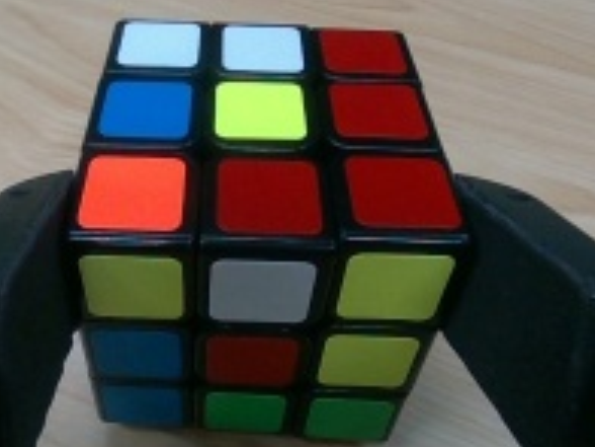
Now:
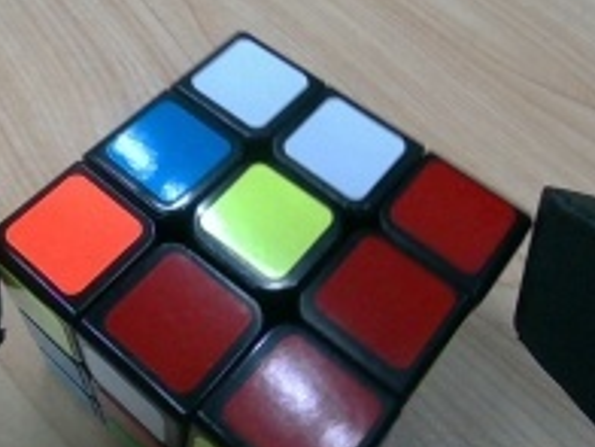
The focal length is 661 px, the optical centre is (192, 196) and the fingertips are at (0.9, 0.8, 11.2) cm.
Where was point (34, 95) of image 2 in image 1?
out of view
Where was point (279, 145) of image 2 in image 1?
[220, 68]
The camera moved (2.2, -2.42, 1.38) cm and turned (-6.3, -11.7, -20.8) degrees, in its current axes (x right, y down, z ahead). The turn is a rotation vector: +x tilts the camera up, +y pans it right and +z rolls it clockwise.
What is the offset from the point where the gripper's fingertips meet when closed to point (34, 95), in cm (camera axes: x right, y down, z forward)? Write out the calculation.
In image 1: out of view, so can't triangulate
Estimated depth: about 17.6 cm
Right of the camera = (x - centre x) * depth / focal length = (34 - 192) * 17.6 / 661 = -4.2 cm
Down from the camera = (y - centre y) * depth / focal length = (95 - 196) * 17.6 / 661 = -2.7 cm
Offset = (right, down, depth) - fingertips = (-4.2, -2.7, 17.6) - (0.9, 0.8, 11.2) = (-5.1, -3.5, 6.4) cm
Between the fingers? no
